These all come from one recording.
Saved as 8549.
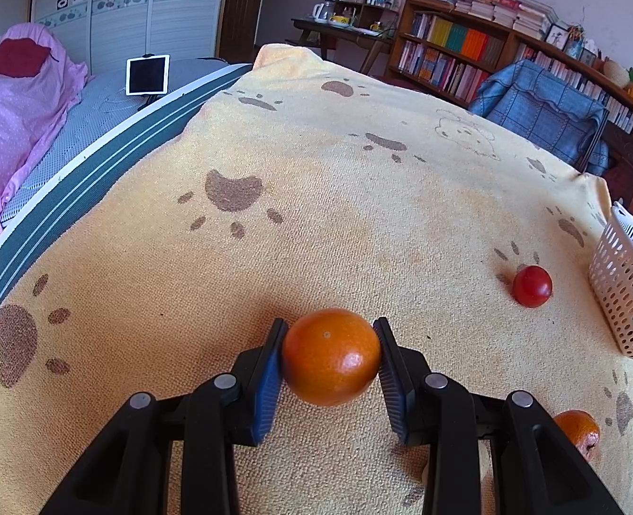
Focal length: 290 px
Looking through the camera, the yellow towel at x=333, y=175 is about 212 mm away.
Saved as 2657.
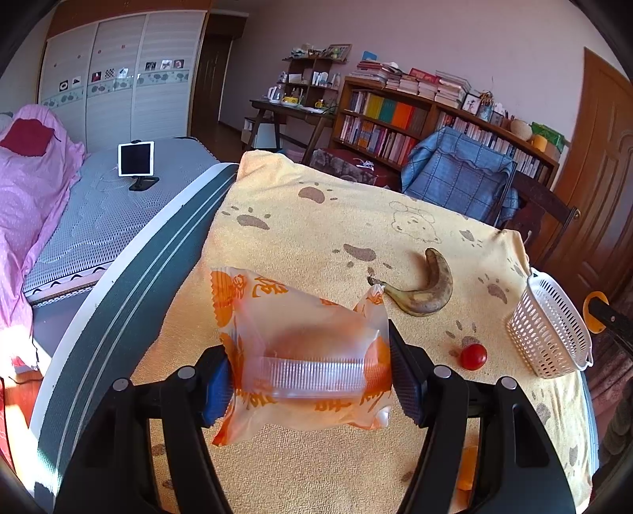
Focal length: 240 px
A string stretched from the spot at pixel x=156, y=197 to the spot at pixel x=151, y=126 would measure 2501 mm.
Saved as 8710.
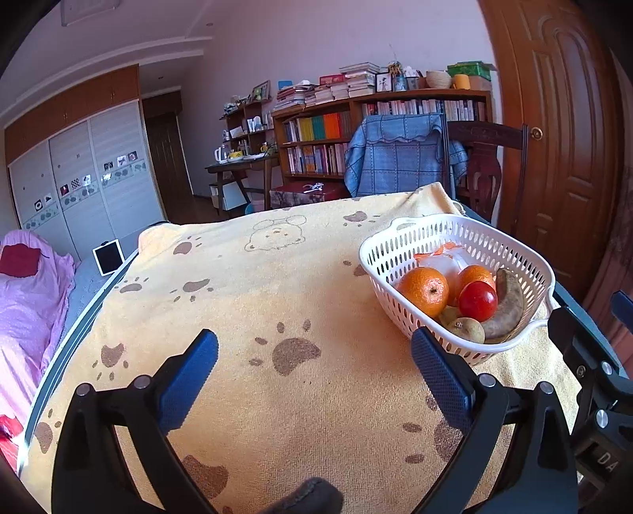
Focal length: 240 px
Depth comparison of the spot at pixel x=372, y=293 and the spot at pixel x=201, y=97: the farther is the spot at pixel x=201, y=97.
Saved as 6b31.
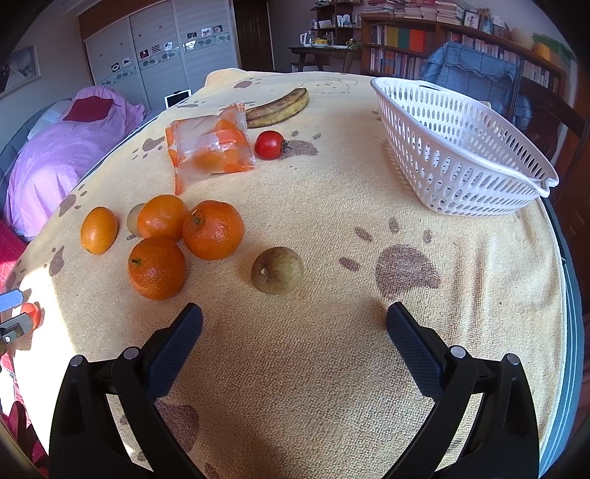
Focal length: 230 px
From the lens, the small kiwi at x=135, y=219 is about 152 mm away.
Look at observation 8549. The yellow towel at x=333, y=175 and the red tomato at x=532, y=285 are 164 mm apart.
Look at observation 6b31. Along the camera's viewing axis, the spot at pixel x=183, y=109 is 349 mm out.
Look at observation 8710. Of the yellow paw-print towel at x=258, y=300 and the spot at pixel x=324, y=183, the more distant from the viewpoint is the spot at pixel x=324, y=183.
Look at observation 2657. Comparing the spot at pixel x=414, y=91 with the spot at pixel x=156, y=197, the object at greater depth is the spot at pixel x=414, y=91.
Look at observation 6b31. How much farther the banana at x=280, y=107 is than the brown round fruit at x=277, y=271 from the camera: 129 mm.
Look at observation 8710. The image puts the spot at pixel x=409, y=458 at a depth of 116 mm.
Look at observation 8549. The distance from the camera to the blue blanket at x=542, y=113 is 801 mm.
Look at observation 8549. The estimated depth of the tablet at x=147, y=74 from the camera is 881 mm.
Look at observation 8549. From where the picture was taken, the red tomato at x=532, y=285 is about 156 mm away.
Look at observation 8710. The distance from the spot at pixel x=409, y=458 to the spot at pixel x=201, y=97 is 4557 mm.
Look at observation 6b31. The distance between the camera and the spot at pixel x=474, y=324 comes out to 100 mm.
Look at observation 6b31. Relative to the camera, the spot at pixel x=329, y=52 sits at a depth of 1457 mm.
